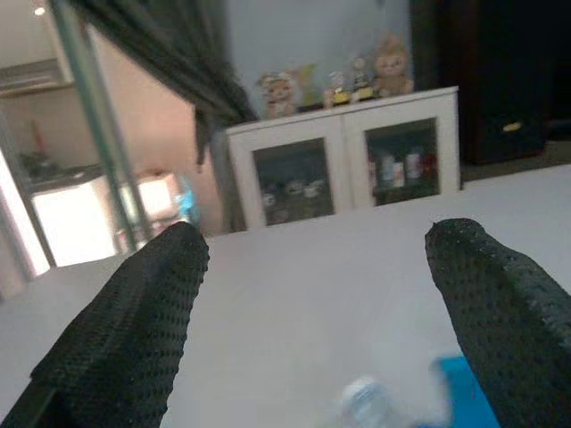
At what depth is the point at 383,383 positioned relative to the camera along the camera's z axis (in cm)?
26.3

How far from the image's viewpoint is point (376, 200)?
1121mm

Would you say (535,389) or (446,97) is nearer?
(535,389)

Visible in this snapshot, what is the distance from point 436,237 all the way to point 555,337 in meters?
0.042

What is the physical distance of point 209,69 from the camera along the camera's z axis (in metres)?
1.154

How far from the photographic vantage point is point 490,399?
76mm

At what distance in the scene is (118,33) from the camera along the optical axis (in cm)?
107.9

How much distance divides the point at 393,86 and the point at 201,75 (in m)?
0.637

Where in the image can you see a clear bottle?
[365,399]

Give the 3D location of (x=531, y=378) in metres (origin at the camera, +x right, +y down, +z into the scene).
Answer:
(0.042, 0.028, 0.063)

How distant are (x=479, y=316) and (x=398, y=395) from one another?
0.204m

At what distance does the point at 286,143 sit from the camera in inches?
40.60

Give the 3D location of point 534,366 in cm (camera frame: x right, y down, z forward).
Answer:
(4.2, 2.6, 6.1)

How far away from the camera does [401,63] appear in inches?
46.51

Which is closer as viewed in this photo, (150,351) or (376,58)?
(150,351)

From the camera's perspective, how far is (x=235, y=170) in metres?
1.034

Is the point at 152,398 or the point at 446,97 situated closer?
the point at 152,398

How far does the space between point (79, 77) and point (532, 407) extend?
1376 millimetres
